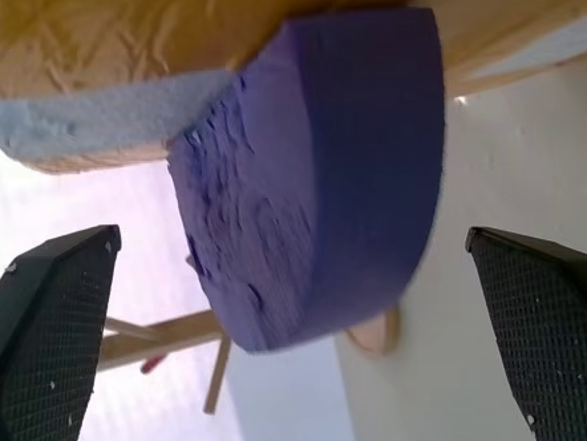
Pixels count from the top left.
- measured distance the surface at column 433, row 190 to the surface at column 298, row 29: 3 centimetres
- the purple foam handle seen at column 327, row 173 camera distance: 7 centimetres
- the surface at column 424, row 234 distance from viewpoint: 8 centimetres
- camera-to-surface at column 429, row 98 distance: 7 centimetres
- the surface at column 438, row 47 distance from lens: 7 centimetres
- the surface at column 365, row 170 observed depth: 7 centimetres
